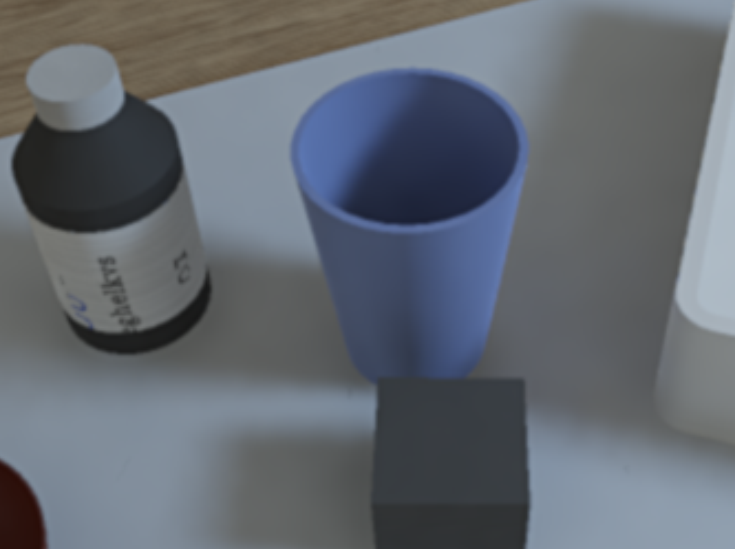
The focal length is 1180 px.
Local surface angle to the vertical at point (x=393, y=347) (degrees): 7
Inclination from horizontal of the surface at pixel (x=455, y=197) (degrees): 83
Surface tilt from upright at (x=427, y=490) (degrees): 90
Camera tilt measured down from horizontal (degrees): 50
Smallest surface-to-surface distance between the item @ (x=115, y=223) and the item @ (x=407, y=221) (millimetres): 49
